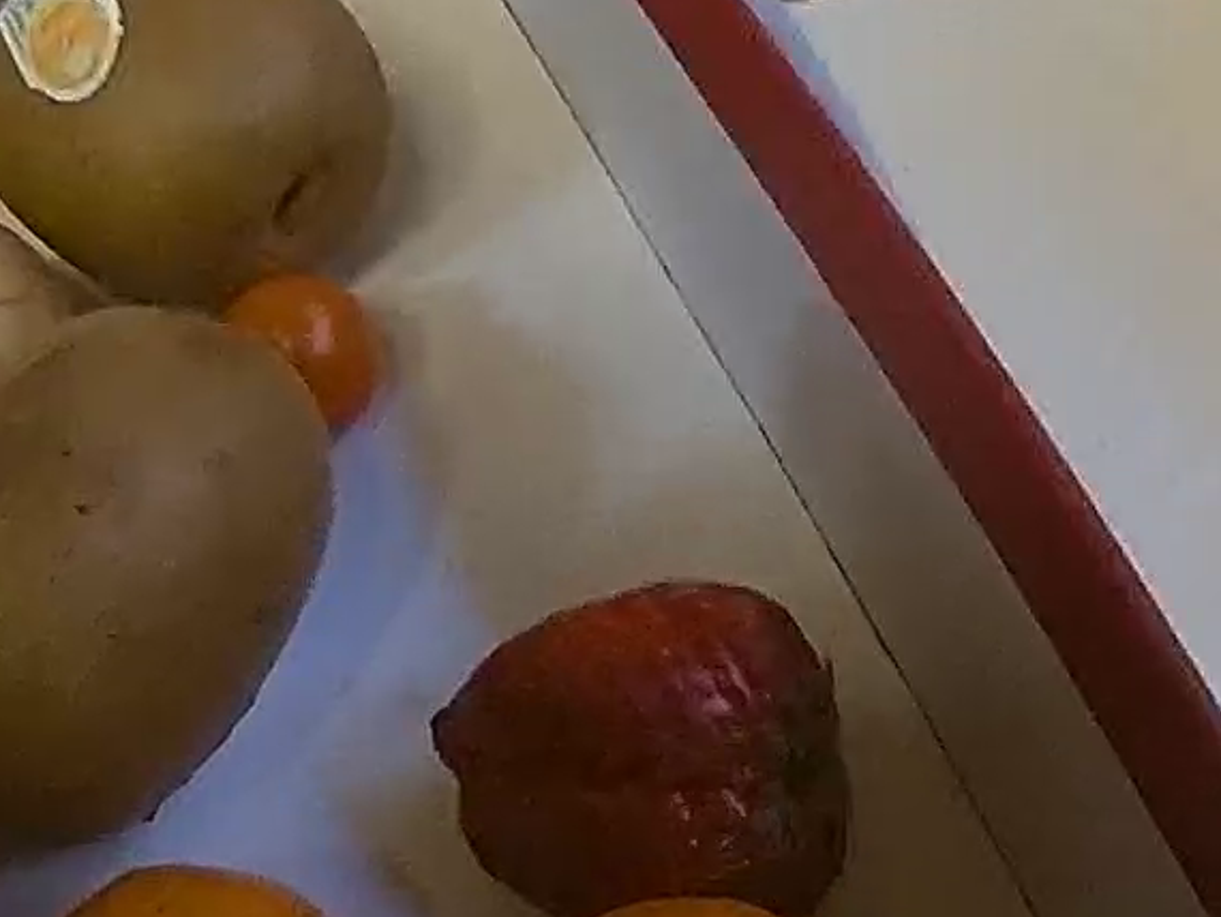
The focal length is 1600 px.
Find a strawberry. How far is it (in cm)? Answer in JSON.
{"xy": [645, 750], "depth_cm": 16.6}
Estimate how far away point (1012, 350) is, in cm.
26.2
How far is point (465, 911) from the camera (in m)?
0.193
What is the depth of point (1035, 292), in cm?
26.8
